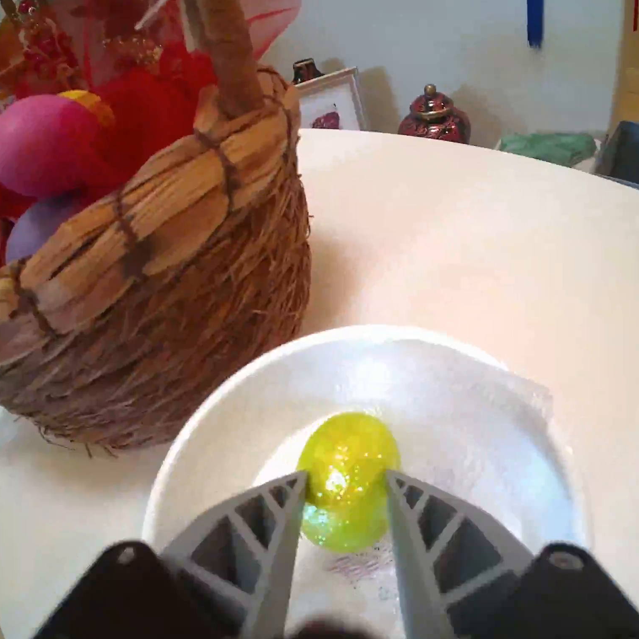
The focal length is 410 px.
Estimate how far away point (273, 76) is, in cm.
16.7
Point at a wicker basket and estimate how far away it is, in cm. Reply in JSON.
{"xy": [99, 337], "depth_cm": 14.3}
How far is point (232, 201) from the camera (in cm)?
14.5
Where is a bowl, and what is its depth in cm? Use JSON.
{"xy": [477, 433], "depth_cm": 15.4}
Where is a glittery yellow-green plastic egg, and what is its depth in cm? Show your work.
Position in the image: (346, 456)
Edges: (332, 550), (359, 412)
Size in pixels = √((359 − 332)² + (550 − 412)²) = 141 px
True size ≈ 4.3 cm
Depth = focal length × true size ÷ size in pixels = 410 × 4.3 ÷ 141 = 12.5 cm
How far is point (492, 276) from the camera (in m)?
0.234
